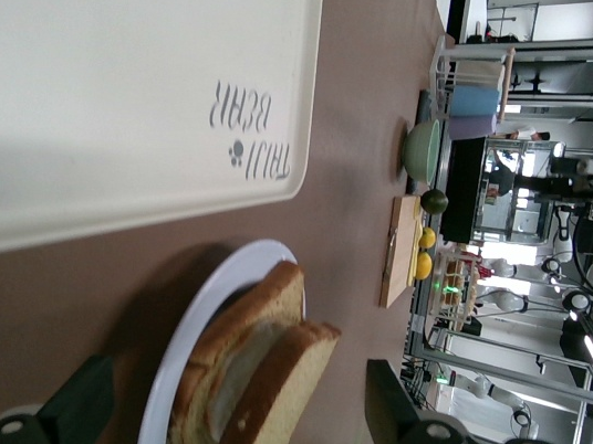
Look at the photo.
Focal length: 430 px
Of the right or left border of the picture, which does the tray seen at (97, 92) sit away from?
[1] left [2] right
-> [2] right
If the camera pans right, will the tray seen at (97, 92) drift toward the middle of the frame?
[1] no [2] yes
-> [1] no
